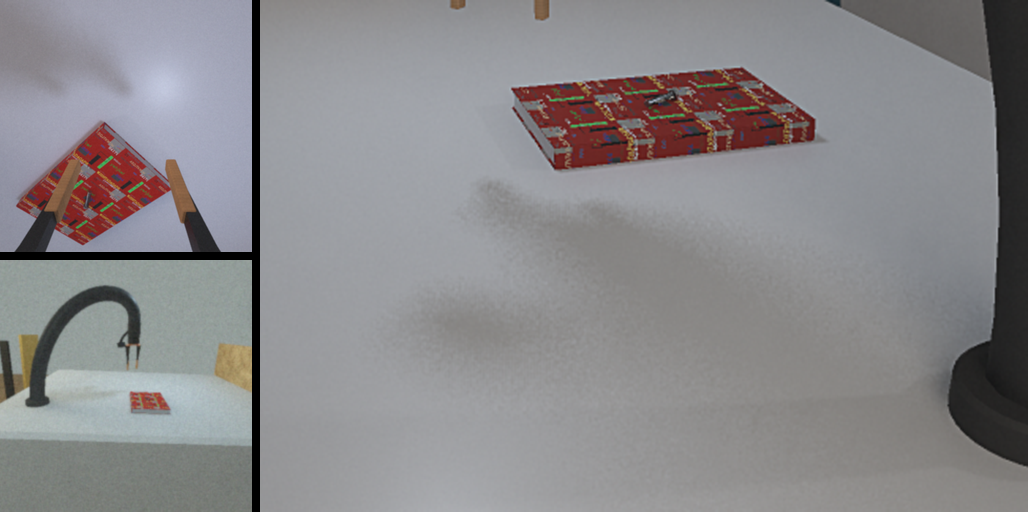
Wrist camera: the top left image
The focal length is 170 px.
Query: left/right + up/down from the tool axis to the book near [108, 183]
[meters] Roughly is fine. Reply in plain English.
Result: Adjust 0.03m to the left and 0.11m down.
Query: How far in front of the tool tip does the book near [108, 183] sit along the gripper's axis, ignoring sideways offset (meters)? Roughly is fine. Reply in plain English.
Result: 0.10m ahead.
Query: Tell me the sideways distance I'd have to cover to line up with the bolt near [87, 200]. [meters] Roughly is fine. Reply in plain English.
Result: Estimate: 0.06m to the left.
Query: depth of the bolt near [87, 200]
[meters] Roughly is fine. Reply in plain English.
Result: Around 0.27m.
